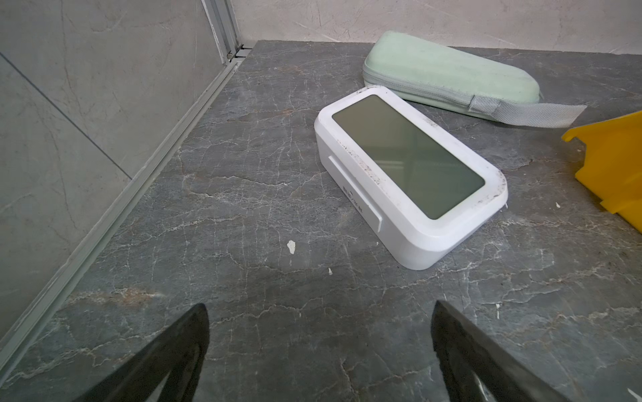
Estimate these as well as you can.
Input: Any idea how wide the pale green case is? Use millimeters.
Output: approximately 60mm
